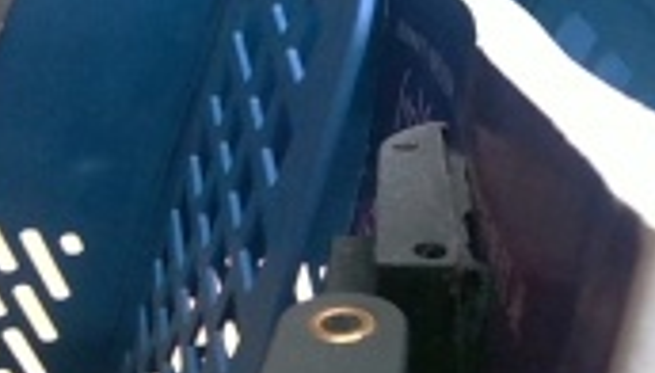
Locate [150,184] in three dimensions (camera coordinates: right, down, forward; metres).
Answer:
(-0.049, -0.001, 0.238)

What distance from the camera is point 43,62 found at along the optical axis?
0.21 m

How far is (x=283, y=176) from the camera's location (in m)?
0.14

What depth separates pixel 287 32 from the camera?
0.514 feet

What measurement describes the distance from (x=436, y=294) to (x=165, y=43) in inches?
5.91

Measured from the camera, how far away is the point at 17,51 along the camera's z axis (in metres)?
0.21

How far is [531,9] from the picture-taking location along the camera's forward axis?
224mm

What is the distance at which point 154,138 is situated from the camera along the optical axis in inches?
9.04

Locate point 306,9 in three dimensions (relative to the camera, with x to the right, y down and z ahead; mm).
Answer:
(-4, -32, 150)

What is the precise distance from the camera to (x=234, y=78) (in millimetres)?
189

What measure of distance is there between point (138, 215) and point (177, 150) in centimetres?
2.6

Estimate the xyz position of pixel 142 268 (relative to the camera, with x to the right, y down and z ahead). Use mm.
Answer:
(-53, 23, 247)

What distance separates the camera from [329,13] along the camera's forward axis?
0.438 ft

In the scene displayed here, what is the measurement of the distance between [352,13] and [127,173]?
0.453ft

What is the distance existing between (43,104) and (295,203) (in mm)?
109

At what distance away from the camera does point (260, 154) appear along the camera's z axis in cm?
16.1

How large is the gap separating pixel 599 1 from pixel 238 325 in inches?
4.66
